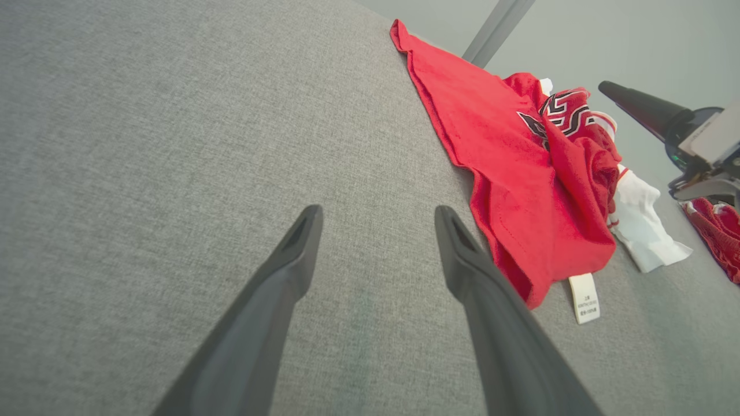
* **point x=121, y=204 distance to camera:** 0.115 metres
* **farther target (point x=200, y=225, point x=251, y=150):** point x=251, y=150
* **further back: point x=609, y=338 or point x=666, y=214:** point x=666, y=214
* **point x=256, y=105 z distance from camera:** 0.170 metres
